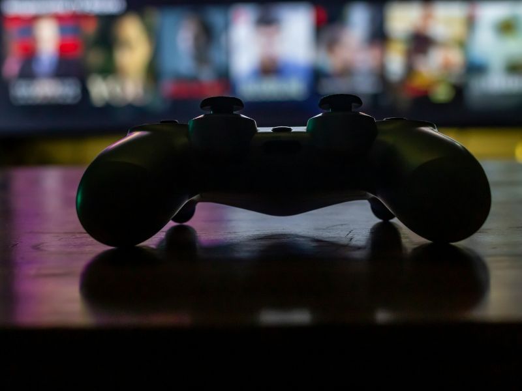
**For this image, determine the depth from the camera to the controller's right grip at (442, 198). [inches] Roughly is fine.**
12

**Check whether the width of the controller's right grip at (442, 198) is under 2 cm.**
No.

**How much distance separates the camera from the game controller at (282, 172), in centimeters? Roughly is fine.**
33

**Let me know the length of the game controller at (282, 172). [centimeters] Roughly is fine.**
16

